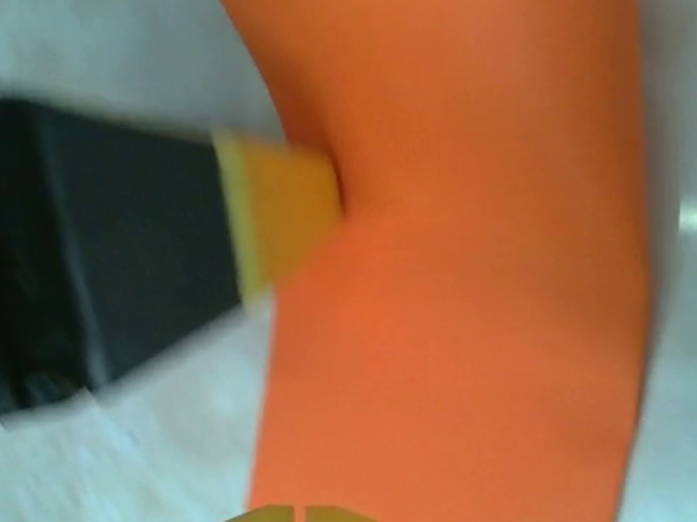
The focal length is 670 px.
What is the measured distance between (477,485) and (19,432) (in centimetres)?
24.5

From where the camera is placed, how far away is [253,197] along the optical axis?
0.128 m

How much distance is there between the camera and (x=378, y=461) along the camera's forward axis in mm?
163

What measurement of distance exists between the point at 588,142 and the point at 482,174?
0.86 inches

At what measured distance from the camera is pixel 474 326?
143 mm

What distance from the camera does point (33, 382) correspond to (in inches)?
4.80

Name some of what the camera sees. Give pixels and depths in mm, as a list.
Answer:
- paper [468, 208]: 142 mm

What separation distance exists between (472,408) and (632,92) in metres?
0.069

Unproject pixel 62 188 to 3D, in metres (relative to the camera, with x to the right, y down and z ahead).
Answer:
(-0.048, -0.012, 0.110)

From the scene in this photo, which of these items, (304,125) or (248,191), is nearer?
(248,191)

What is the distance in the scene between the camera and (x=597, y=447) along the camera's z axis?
0.419 feet

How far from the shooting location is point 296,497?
182mm

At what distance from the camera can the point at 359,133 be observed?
0.159m

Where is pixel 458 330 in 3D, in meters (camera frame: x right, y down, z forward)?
(0.023, 0.015, 0.145)

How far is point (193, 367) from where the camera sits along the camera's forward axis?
0.686ft

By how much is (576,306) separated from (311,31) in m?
0.091

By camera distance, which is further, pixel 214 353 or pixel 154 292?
pixel 214 353

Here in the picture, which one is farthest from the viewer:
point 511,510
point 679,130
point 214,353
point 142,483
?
point 142,483
